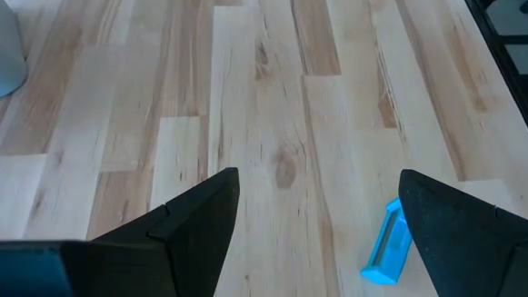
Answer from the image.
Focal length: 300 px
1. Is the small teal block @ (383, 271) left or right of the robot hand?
right
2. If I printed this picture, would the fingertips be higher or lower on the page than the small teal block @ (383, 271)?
higher
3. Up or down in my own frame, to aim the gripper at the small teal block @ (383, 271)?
down
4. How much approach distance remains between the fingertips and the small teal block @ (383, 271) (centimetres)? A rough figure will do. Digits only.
5
